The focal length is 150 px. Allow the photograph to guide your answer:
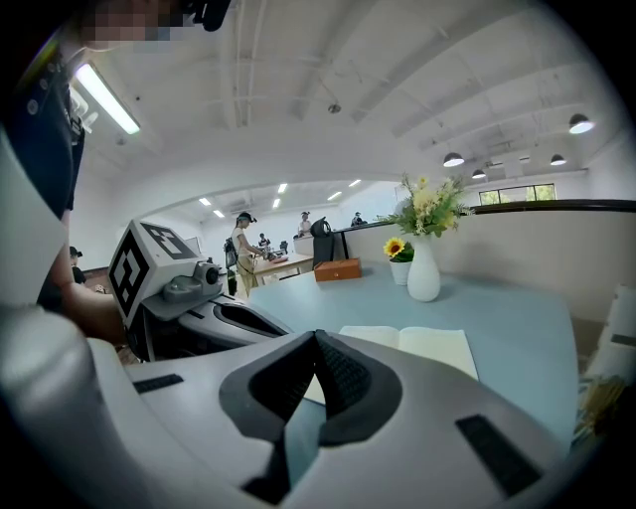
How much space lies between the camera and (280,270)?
1637 mm

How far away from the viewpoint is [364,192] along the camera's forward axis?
5144 millimetres

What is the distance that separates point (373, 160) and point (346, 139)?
834 mm

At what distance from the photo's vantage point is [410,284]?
1.361 ft

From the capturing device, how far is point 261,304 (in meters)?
0.635

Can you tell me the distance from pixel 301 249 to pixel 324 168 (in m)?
1.788

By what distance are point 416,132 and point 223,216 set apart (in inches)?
249.78

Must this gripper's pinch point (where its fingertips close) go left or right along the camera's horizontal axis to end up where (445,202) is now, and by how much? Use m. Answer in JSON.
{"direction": "right", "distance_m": 0.298}

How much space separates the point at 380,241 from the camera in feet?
2.846

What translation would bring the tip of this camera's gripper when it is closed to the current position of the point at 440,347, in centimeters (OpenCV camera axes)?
(25.2, 12.4, 11.1)

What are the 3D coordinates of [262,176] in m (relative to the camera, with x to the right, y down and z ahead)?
(-0.954, -1.443, 2.387)

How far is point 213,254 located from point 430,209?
573.1 centimetres

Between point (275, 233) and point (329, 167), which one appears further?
point (275, 233)

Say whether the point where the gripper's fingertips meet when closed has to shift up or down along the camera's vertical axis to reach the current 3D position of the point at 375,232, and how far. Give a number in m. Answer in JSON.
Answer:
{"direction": "up", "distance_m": 0.211}

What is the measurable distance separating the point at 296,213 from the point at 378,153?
322.1 centimetres

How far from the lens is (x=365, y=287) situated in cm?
59.5

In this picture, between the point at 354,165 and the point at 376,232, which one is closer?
the point at 376,232

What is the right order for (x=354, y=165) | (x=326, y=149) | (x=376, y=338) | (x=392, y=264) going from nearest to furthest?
(x=376, y=338) < (x=392, y=264) < (x=326, y=149) < (x=354, y=165)

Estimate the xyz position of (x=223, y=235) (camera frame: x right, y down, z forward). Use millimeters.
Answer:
(-3247, -780, 4682)

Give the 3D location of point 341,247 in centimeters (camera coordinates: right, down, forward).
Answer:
(21.4, -9.0, 127.4)

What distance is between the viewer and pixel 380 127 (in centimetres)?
298.2

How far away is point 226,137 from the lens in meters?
2.014

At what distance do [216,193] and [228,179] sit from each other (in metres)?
0.319

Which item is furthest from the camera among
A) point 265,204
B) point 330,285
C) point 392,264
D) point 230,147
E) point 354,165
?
point 265,204

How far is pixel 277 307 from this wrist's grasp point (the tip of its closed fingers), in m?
0.515

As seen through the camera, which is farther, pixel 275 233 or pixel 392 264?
pixel 275 233

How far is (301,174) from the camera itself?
262.5cm
